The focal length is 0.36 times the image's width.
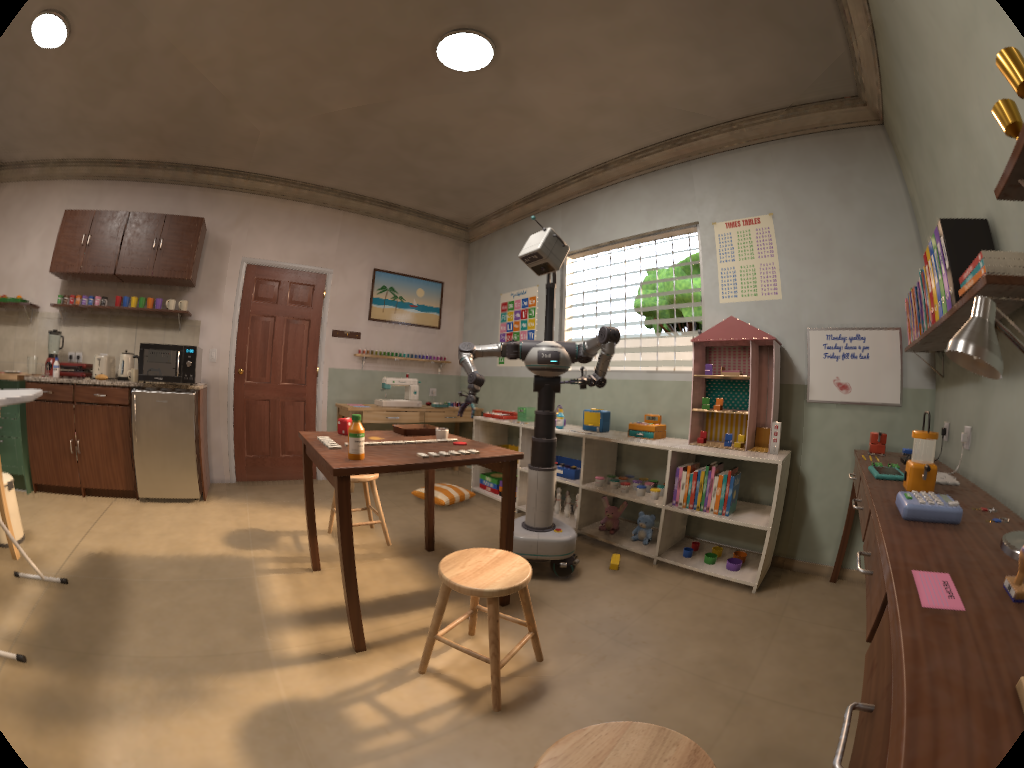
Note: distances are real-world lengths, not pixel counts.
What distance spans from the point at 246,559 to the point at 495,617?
5.046 feet

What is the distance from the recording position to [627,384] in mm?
2609

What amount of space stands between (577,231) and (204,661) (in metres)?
3.628

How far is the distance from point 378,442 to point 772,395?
81.96 inches

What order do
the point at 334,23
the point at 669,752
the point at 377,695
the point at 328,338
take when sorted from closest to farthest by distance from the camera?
the point at 669,752 < the point at 377,695 < the point at 334,23 < the point at 328,338

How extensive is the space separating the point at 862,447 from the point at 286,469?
438.3cm

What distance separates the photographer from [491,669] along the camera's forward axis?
0.883 meters

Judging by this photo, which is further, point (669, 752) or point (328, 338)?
point (328, 338)

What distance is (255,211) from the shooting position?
267.0 cm

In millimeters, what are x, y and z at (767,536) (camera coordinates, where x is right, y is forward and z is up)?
(1263, 1433, -754)

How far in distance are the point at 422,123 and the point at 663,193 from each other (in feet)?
6.048

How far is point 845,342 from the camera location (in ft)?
4.763

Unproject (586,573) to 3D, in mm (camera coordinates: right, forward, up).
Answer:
(411, 1846, -1045)

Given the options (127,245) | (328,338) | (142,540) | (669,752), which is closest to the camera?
(669,752)

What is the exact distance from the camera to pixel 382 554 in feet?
6.290

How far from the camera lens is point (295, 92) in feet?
5.352

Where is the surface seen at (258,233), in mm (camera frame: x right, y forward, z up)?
(-2368, 2722, 1406)

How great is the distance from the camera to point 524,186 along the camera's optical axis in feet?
10.339

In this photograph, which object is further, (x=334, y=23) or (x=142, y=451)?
(x=142, y=451)

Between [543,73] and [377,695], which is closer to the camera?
[377,695]

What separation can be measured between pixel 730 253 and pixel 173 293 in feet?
14.328

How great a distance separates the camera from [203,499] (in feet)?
6.965

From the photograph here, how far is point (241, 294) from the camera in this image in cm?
269.2
